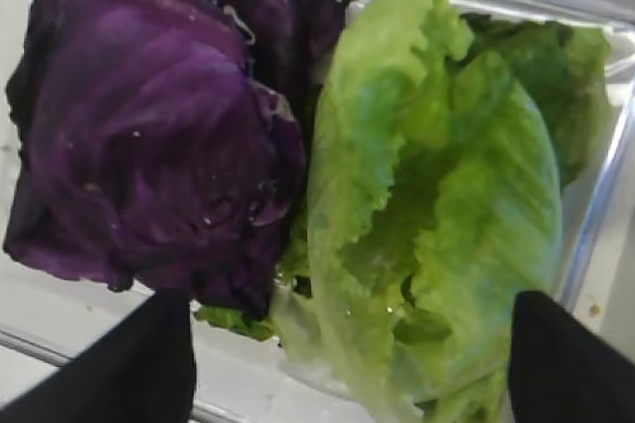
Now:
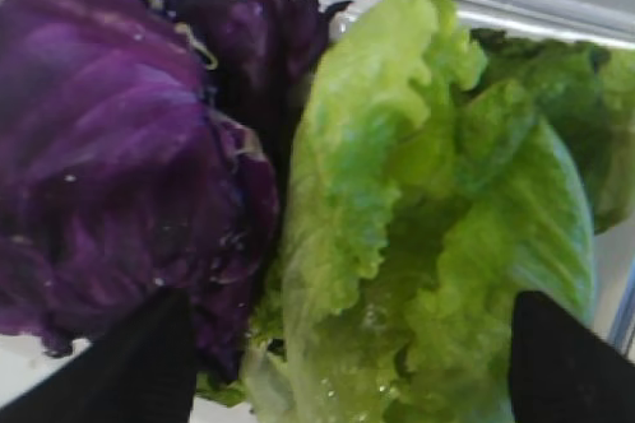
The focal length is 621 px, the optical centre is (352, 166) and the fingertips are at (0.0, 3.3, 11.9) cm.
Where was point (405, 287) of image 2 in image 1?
[410, 228]
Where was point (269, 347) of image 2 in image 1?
[294, 287]
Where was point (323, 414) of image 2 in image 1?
[342, 330]
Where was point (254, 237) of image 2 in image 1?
[285, 185]
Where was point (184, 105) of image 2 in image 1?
[229, 73]
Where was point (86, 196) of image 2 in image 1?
[147, 150]
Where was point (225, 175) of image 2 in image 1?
[262, 131]
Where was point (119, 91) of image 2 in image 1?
[176, 62]
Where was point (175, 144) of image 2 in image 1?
[221, 106]
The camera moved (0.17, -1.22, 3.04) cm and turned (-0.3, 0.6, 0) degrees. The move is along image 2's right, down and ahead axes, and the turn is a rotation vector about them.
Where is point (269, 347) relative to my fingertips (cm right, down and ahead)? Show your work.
Match in image 1: (294, 287)
Lens distortion: small
Without the rotation = (294, 287) rotated by (0.3, -0.6, 0) degrees = (287, 284)
Parallax in y = 284 - 347 = -63 px
Pixels from centre = 284 - 166 = 118 px
Depth = (focal length × move down - pixels from centre × move ahead) / parallax = (621 × (-1.22) - 118 × 3.04) / (-63) = (-757.62 - 358.72) / (-63) = -1116.34 / (-63) = 17.7 cm
Right of the camera = (x - centre x) × depth / focal length = (269 - 352) × 17.7 / 621 = -2.4 cm
Down from the camera = (y - centre y) × depth / focal length = (347 - 166) × 17.7 / 621 = 5.2 cm
Offset = (right, down, depth) - fingertips = (-2.4, 5.2, 17.7) - (0.0, 3.3, 11.9) = (-2.4, 1.9, 5.8) cm
Between the fingers? no
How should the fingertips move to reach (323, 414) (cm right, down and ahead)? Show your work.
Match in image 1: (342, 330)
Lens distortion: small
Without the rotation = (342, 330) rotated by (0.3, -0.6, 0) degrees = (336, 327)
Parallax in y = 327 - 414 = -87 px
Pixels from centre = 327 - 166 = 161 px
Depth = (focal length × move down - pixels from centre × move ahead) / parallax = (621 × (-1.22) - 161 × 3.04) / (-87) = (-757.62 - 489.44) / (-87) = -1247.06 / (-87) = 14.3 cm
Right of the camera = (x - centre x) × depth / focal length = (323 - 352) × 14.3 / 621 = -0.7 cm
Down from the camera = (y - centre y) × depth / focal length = (414 - 166) × 14.3 / 621 = 5.7 cm
Offset = (right, down, depth) - fingertips = (-0.7, 5.7, 14.3) - (0.0, 3.3, 11.9) = (-0.7, 2.4, 2.4) cm
Between the fingers? no
